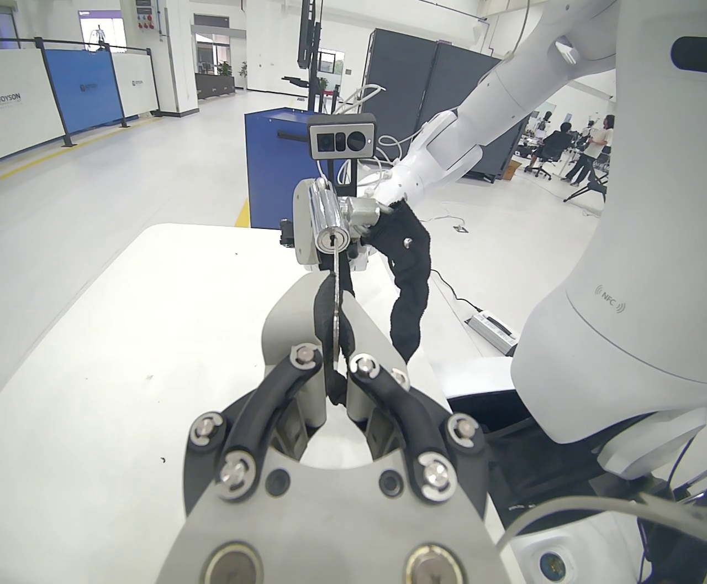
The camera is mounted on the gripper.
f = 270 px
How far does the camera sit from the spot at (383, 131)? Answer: 134.0 inches
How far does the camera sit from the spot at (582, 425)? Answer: 13.0 inches
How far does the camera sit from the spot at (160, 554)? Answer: 8.4 inches
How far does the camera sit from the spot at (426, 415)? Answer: 2.9 inches
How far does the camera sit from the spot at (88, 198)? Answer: 79.7 inches
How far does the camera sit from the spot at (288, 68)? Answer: 213.5 inches
